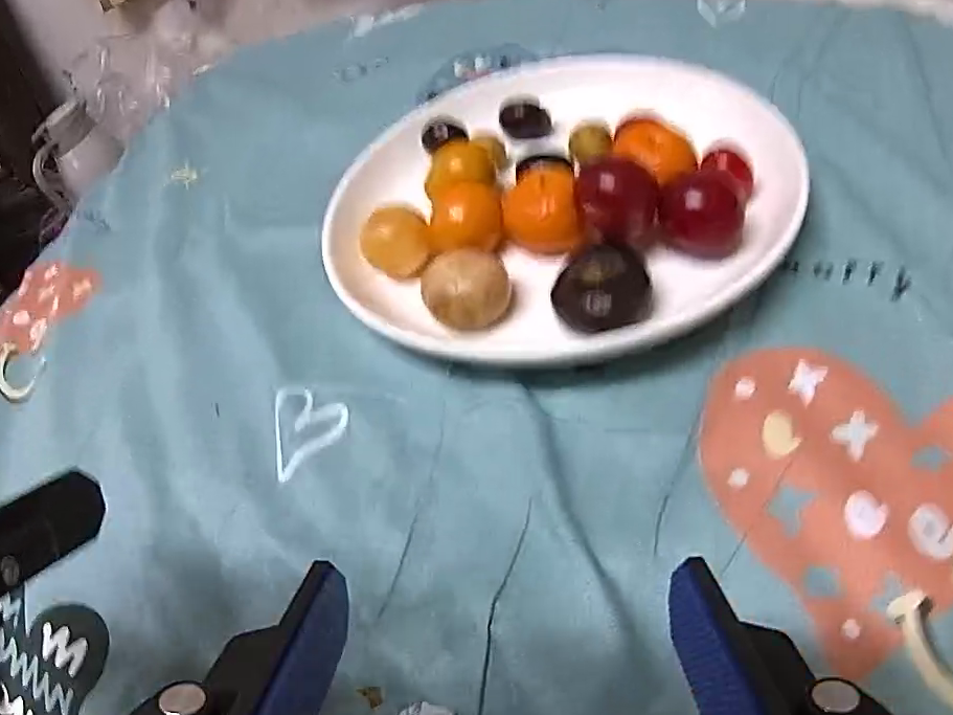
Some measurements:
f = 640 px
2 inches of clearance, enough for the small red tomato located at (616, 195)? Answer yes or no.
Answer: yes
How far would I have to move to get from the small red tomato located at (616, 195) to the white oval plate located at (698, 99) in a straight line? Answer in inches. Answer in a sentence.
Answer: That's roughly 5.3 inches.
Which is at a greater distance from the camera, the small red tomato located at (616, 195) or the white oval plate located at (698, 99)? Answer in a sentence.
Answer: My answer is the white oval plate.
